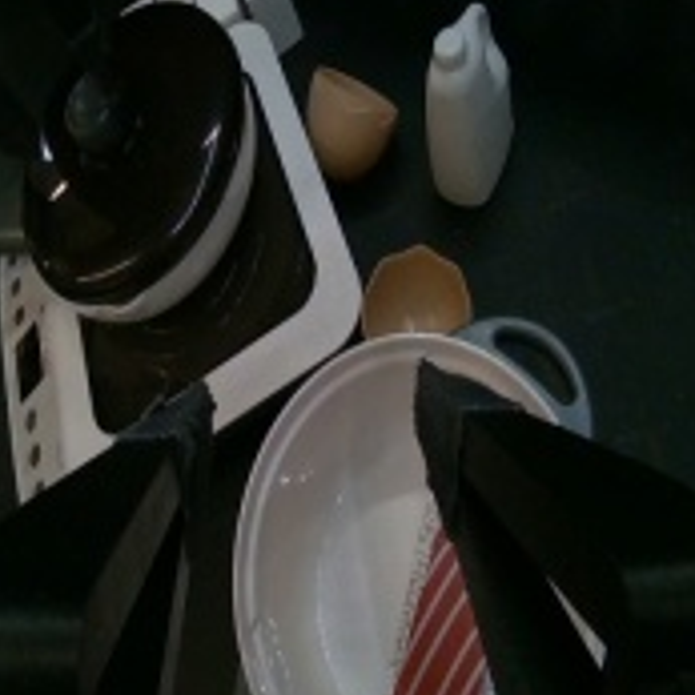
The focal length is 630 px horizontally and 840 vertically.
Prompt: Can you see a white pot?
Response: Yep

